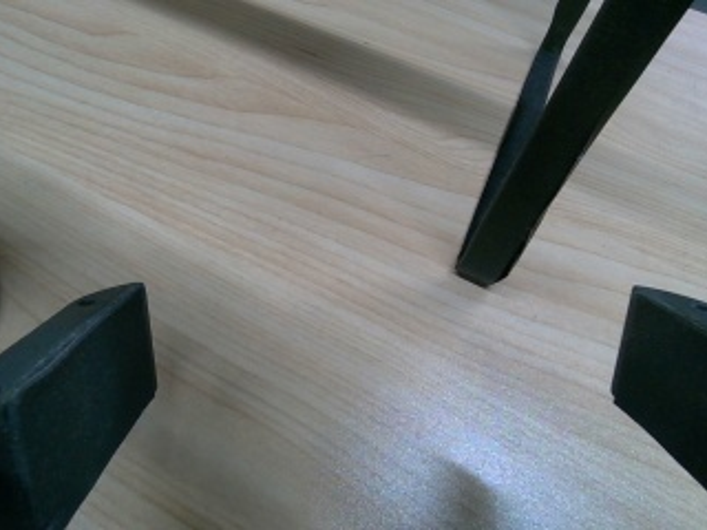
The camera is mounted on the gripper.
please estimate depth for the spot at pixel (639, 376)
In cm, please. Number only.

8.4

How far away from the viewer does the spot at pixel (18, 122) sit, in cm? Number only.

16.0

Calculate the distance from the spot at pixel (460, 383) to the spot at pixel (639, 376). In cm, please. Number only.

5.1

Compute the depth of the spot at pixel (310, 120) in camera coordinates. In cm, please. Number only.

19.2

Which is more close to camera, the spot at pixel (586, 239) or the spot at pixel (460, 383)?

spot at pixel (460, 383)

